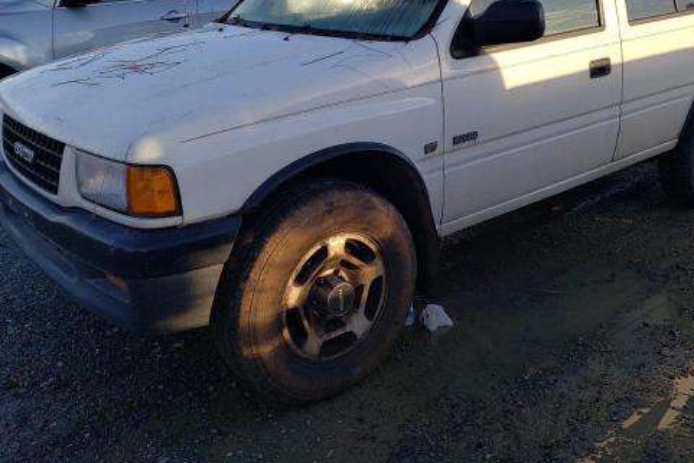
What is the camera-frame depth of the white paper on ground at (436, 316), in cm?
335.7
